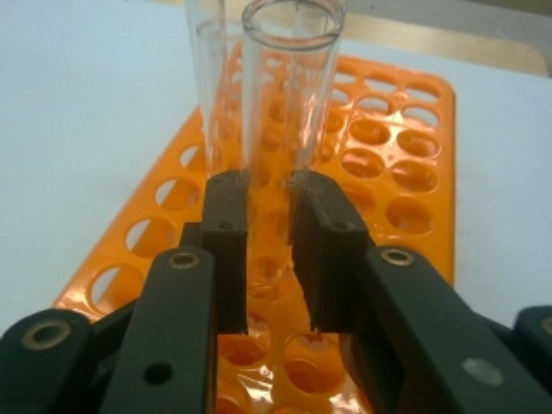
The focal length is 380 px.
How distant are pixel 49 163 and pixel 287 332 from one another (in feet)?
0.600

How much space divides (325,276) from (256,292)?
3.9 cm

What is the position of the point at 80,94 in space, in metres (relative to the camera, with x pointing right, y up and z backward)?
(-0.142, 0.082, -0.258)

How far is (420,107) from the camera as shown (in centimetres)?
20.1

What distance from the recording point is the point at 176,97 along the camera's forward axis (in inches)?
10.45

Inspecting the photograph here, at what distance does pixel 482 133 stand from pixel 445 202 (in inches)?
5.56

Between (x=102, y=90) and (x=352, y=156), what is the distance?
19.4cm

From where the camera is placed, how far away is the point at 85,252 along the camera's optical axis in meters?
0.180

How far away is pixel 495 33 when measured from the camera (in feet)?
6.106

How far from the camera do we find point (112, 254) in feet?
0.421

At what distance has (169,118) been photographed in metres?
0.250

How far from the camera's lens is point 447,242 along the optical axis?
14.6 centimetres

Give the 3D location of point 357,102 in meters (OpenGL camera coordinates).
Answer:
(0.042, 0.054, -0.198)

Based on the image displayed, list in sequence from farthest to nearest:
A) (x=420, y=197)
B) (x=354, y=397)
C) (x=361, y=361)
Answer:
(x=420, y=197)
(x=354, y=397)
(x=361, y=361)

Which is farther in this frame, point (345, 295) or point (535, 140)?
point (535, 140)

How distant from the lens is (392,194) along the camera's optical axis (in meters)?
0.158

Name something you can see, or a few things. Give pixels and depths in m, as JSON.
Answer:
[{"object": "orange plastic tube rack", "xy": [402, 156], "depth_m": 0.173}]

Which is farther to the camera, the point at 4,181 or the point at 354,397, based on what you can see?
the point at 4,181
